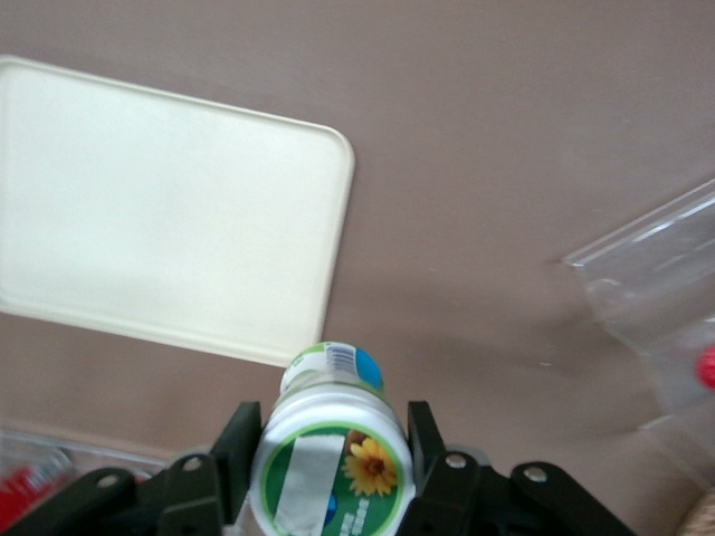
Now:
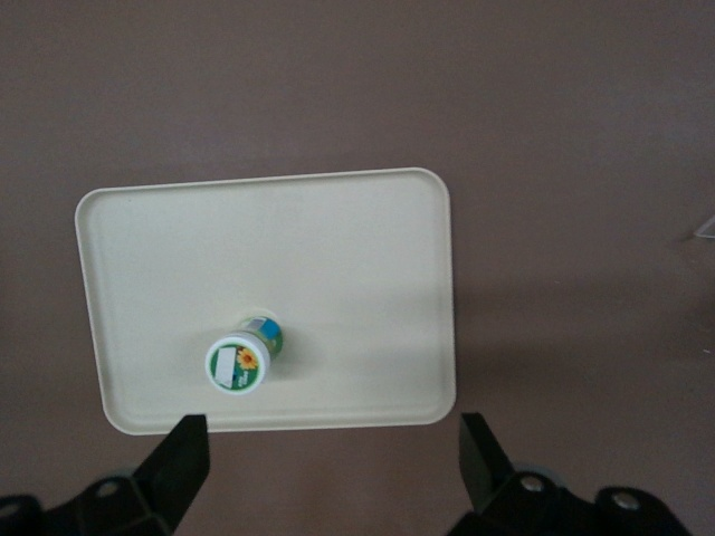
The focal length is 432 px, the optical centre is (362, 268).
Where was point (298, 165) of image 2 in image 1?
[220, 94]
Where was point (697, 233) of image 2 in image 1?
[565, 259]
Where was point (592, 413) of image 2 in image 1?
[435, 394]
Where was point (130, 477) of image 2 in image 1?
on the gripper
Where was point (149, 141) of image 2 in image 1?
[75, 25]
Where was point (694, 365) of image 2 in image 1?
[531, 374]
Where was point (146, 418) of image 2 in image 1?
[18, 297]
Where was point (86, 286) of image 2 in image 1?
out of view
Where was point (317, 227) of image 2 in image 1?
[225, 158]
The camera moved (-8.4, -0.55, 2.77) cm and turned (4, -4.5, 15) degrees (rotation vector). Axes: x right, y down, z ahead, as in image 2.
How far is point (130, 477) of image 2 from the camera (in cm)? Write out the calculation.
In image 1: it moves with the camera, so can't triangulate
Estimated depth ≈ 10.4 cm
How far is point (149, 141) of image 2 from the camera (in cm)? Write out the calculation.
In image 1: (75, 25)
Lens distortion: small
With the camera's turn undone = (75, 25) rotated by (-4, 4.5, -15) degrees = (84, 145)
Shift in x = 84 − 149 = -65 px
Pixels from centre = 84 − 362 = -278 px
Depth = (focal length × move right − pixels from centre × move ahead) / shift = (432 × (-8.4) − (-278) × 2.77) / (-65) = (-3628.8 − (-770.06)) / (-65) = -2858.74 / (-65) = 44.0 cm
